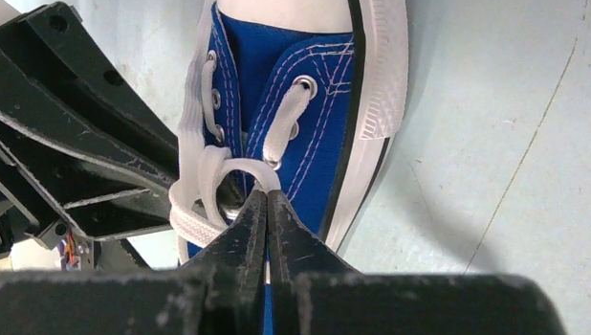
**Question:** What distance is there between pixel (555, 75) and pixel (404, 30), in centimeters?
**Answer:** About 5.0 cm

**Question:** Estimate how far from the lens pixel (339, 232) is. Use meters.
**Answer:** About 0.185 m

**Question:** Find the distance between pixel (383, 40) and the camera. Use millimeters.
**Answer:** About 143 mm

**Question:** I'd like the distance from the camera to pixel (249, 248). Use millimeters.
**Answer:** About 92 mm

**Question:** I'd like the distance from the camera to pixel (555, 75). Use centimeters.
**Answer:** About 13.4 cm

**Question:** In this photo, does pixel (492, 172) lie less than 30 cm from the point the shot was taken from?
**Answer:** Yes

